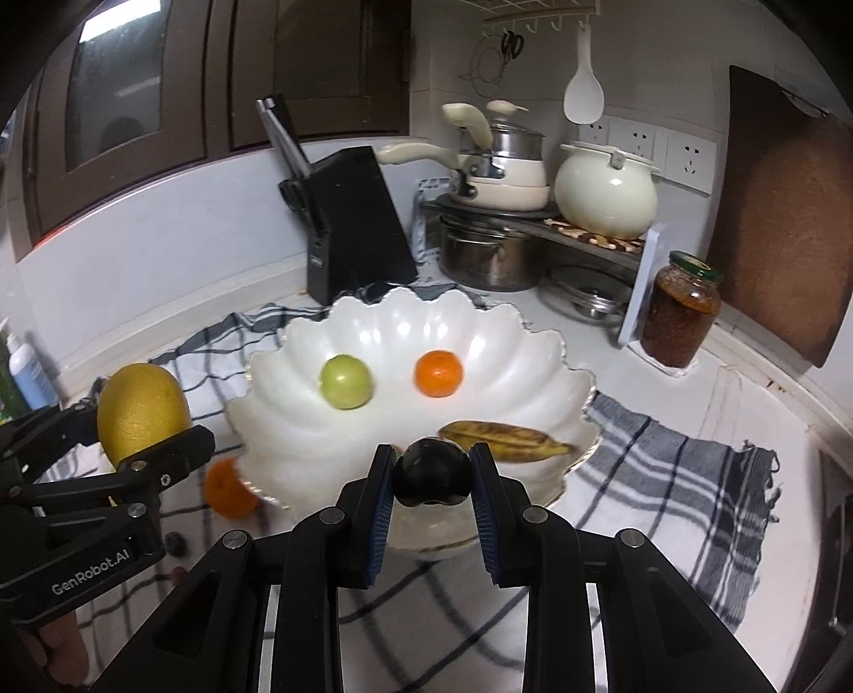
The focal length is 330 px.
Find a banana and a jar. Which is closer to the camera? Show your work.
Banana: pixel (511, 443), depth ≈ 22.8 cm
Jar: pixel (685, 297), depth ≈ 31.0 cm
Comparison: 22.8 < 31.0
Closer: banana
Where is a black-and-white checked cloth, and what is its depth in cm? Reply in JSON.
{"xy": [433, 626], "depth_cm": 15.6}
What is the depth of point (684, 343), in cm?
33.6
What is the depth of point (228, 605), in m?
0.042
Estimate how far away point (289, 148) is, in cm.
30.8
